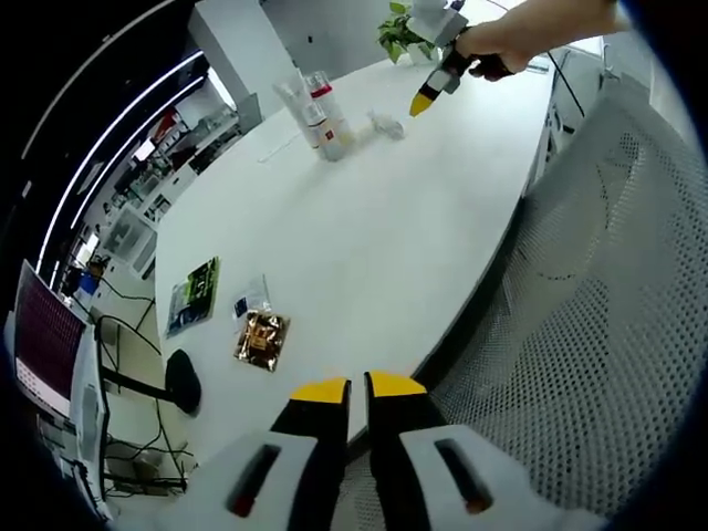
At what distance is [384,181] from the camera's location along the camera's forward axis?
0.315 metres

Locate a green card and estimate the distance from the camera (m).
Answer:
[196, 295], 0.327 m

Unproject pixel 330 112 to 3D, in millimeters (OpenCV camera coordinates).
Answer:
(-50, -281, 358)

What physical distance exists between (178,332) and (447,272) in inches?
16.42

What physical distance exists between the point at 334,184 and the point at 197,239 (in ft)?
1.178

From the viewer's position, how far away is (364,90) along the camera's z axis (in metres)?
0.686

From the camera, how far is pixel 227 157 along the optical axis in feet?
2.646

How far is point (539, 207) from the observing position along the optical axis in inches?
7.67

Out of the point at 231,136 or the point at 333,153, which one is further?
the point at 231,136

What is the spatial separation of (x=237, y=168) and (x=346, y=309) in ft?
2.121

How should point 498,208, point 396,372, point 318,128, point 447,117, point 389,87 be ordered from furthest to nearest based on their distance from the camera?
point 389,87, point 447,117, point 318,128, point 498,208, point 396,372

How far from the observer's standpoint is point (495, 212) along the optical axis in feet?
0.739

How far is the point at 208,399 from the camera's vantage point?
21.6 cm

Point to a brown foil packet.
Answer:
(263, 340)

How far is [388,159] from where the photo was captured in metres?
0.345

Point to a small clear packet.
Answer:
(252, 300)

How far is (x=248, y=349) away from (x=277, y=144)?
59.9cm

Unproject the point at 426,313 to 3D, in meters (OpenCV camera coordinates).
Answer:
(0.060, 0.041, 0.196)

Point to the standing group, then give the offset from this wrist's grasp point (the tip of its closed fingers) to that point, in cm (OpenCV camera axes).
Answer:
(314, 115), offset (-6.9, -30.0, 20.0)

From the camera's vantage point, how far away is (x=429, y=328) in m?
0.188

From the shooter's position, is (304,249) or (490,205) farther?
(304,249)
